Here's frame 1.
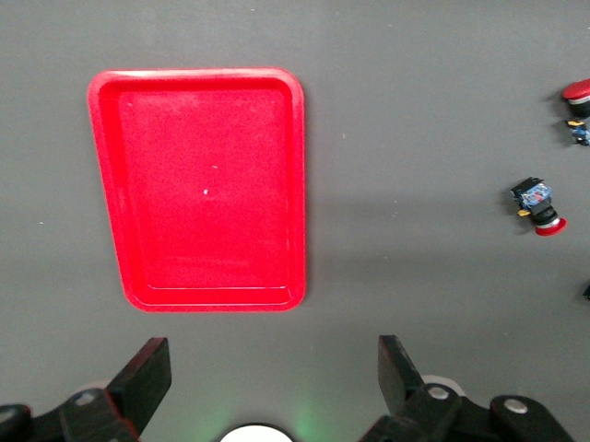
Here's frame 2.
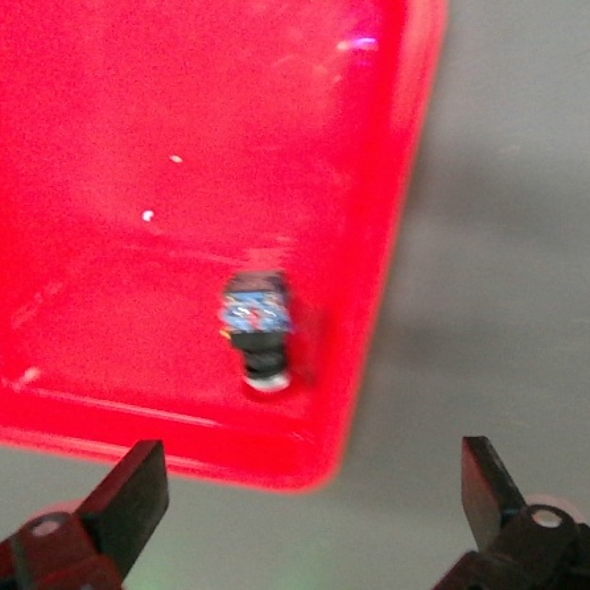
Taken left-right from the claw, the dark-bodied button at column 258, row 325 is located 4.0 cm left.
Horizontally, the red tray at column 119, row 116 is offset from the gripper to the left.
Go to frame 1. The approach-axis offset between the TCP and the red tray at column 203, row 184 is 33.8 cm.
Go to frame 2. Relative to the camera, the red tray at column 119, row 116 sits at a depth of 26.6 cm.
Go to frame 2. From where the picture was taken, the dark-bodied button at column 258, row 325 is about 28.6 cm away.
